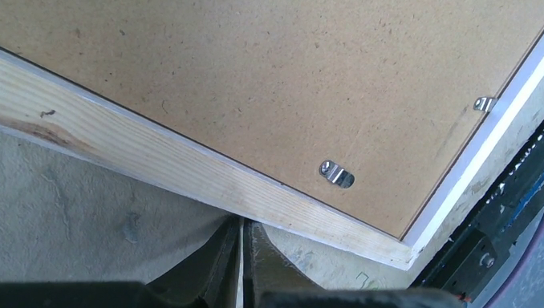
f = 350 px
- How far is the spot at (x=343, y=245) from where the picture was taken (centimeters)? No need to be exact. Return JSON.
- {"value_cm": 19}
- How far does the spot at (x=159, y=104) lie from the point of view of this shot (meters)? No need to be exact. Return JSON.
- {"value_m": 0.11}
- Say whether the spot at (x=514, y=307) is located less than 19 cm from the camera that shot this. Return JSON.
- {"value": false}
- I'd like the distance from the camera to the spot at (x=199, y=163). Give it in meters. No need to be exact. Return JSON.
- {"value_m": 0.12}
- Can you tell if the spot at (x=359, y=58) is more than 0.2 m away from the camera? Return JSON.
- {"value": false}
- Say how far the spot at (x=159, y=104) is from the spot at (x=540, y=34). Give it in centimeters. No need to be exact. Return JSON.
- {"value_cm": 23}
